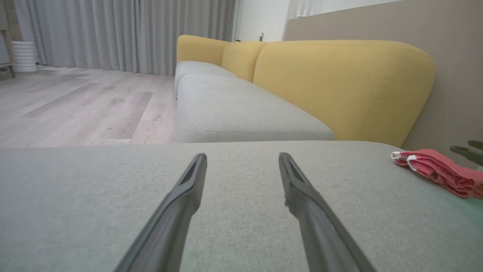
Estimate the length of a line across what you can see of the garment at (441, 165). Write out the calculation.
Physical size ≈ 5.3 cm
Opposite edges: (434, 182), (445, 156)
Size in pixels = √((445 − 434)² + (182 − 156)²) = 28 px
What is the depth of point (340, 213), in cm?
22.1
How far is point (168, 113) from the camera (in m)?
1.541
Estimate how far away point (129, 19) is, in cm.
272.9
